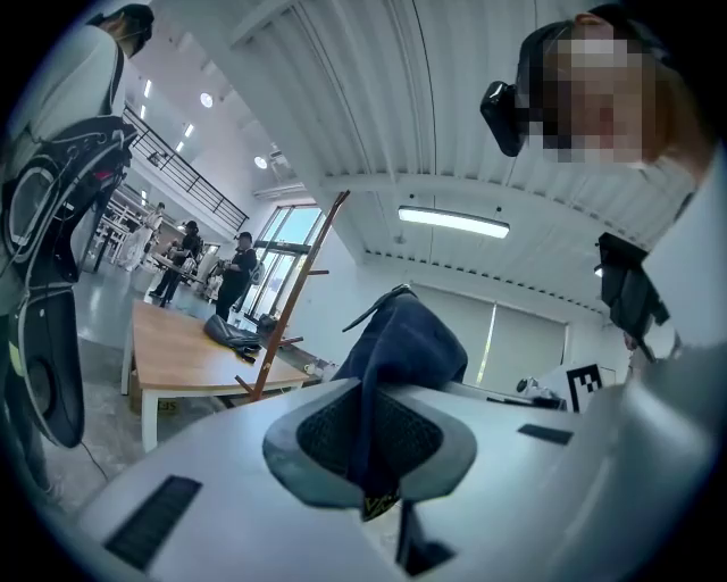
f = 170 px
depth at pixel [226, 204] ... 5338 mm.
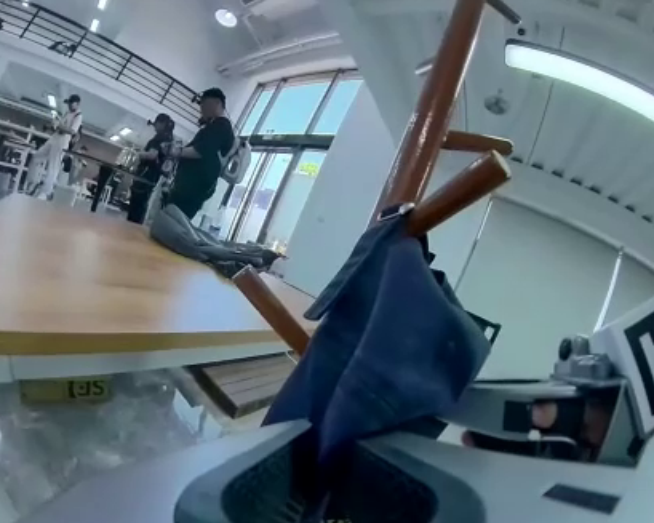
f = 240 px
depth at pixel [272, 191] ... 4679 mm.
